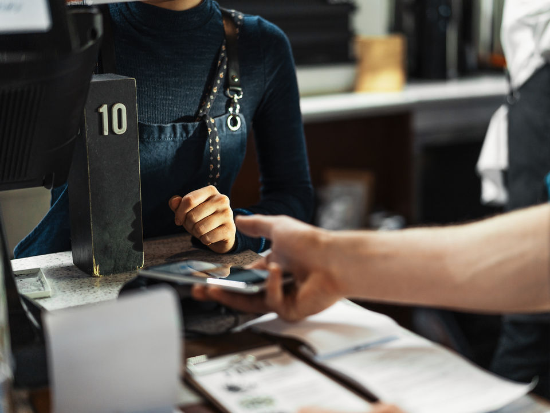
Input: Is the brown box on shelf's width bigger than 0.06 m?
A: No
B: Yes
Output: B
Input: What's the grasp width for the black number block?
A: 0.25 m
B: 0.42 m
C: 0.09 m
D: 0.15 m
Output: C
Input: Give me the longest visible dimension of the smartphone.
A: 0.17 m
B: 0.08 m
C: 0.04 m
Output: A
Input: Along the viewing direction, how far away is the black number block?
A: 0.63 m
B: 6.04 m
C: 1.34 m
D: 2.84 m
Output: C
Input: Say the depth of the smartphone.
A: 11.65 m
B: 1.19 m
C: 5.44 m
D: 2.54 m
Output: B
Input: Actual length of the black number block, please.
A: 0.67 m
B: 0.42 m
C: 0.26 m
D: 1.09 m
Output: C
